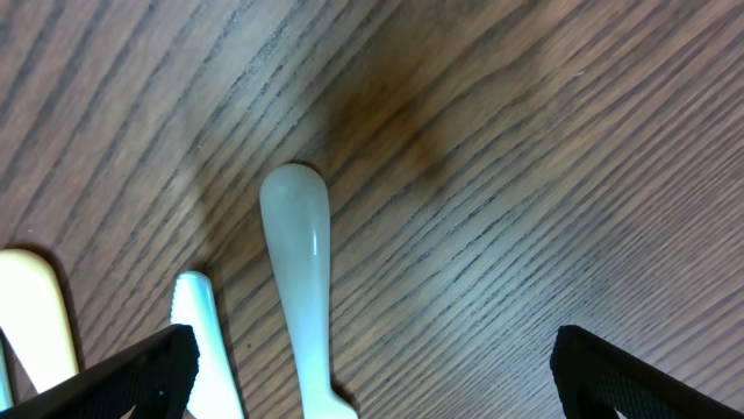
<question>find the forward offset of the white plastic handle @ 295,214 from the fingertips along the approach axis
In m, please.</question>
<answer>0.04 m</answer>
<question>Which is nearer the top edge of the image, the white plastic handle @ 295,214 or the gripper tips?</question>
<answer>the white plastic handle @ 295,214</answer>
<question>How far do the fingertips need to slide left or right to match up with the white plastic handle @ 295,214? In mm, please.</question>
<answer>25 mm left</answer>
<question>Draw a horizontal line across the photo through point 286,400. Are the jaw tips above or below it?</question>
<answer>above</answer>
